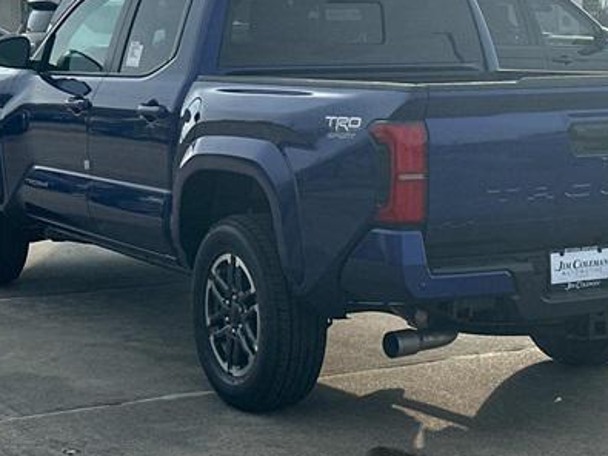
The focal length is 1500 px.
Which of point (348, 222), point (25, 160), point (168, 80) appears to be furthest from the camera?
point (25, 160)

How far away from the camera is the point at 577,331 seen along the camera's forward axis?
22.3ft

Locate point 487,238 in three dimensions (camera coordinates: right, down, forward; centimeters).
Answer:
(70, 4, 570)

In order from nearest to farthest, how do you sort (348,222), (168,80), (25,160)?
(348,222) → (168,80) → (25,160)

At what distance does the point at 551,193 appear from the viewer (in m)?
5.76

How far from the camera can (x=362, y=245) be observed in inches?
224

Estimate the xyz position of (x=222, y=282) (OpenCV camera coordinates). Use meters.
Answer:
(-0.35, 0.24, 6.56)

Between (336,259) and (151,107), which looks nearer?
(336,259)

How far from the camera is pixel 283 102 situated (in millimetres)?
6090

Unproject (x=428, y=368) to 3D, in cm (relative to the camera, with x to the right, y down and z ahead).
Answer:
(60, 68, 724)

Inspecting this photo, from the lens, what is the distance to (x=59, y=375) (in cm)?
710

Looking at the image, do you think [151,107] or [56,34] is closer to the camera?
[151,107]

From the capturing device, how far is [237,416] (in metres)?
6.39

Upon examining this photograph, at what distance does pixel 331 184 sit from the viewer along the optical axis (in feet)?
18.9

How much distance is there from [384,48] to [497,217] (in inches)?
80.1

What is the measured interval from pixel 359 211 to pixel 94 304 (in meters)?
3.54

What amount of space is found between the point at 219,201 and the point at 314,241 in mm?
1051

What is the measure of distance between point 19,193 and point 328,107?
3.35 metres

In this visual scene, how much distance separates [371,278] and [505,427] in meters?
1.04

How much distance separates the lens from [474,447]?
5963 millimetres

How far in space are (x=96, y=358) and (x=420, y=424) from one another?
6.24 ft

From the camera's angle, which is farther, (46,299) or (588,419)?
(46,299)

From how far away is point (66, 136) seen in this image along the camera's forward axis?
8047 millimetres
